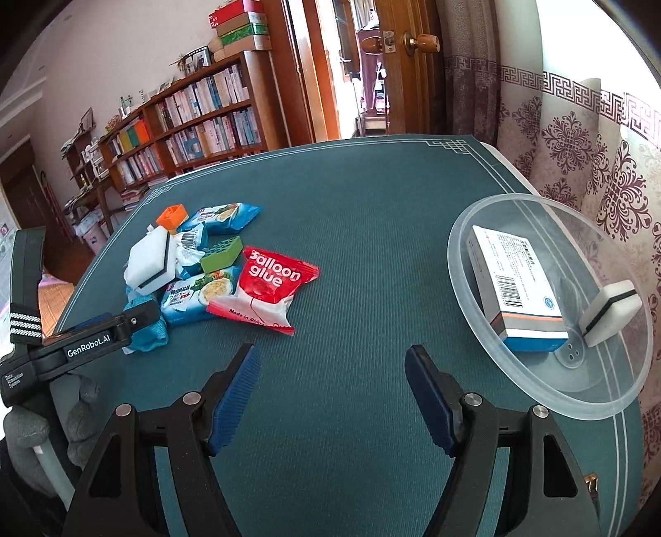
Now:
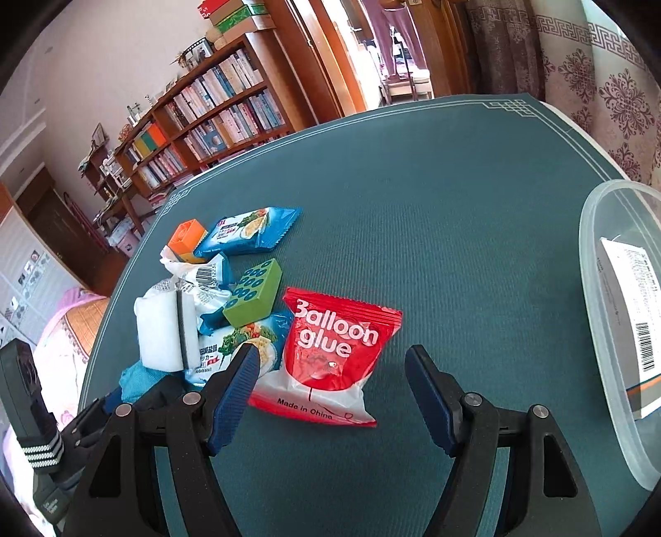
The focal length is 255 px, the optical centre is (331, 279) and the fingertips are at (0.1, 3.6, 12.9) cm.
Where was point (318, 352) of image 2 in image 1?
[260, 280]
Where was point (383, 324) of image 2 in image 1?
[305, 272]
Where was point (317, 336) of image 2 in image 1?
[261, 270]
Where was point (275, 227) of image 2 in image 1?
[242, 217]
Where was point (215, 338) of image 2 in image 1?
[189, 281]
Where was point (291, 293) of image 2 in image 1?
[248, 249]
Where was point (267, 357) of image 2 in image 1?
[226, 289]
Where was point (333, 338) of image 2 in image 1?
[271, 274]
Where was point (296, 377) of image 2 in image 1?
[243, 290]
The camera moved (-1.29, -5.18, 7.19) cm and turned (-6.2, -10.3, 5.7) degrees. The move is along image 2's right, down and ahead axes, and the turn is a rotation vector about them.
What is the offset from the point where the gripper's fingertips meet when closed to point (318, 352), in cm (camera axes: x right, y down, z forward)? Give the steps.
Same point in image 1: (260, 280)
Lens distortion: small
Corrected for the turn = (260, 280) rotated by (6.2, 10.3, -5.7) degrees = (306, 257)
Shift in y = 257 - 352 = -95 px
Pixels from centre = 257 - 279 = -22 px
Depth = (focal length * move down - pixels from centre * move ahead) / shift = (255 * (-5.18) - (-22) * 7.19) / (-95) = (-1320.9 - (-158.18)) / (-95) = -1162.72 / (-95) = 12.2 cm
Right of the camera = (x - centre x) * depth / focal length = (318 - 331) * 12.2 / 255 = -0.6 cm
Down from the camera = (y - centre y) * depth / focal length = (352 - 279) * 12.2 / 255 = 3.5 cm
From the fingertips = (right, down, depth) - fingertips = (-0.6, 3.5, 12.2) - (0.1, 3.6, 12.9) = (-0.7, -0.1, -0.7) cm
Is that point where the fingertips would close? yes
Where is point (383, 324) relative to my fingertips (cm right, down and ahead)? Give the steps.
Same point in image 1: (305, 272)
Lens distortion: small
Corrected for the turn = (305, 272) rotated by (6.2, 10.3, -5.7) degrees = (349, 245)
Shift in y = 245 - 324 = -79 px
Pixels from centre = 245 - 279 = -34 px
Depth = (focal length * move down - pixels from centre * move ahead) / shift = (255 * (-5.18) - (-34) * 7.19) / (-79) = (-1320.9 - (-244.46)) / (-79) = -1076.44 / (-79) = 13.6 cm
Right of the camera = (x - centre x) * depth / focal length = (383 - 331) * 13.6 / 255 = 2.8 cm
Down from the camera = (y - centre y) * depth / focal length = (324 - 279) * 13.6 / 255 = 2.4 cm
From the fingertips = (right, down, depth) - fingertips = (2.8, 2.4, 13.6) - (0.1, 3.6, 12.9) = (2.7, -1.2, 0.7) cm
Is that point where the fingertips would close? maybe
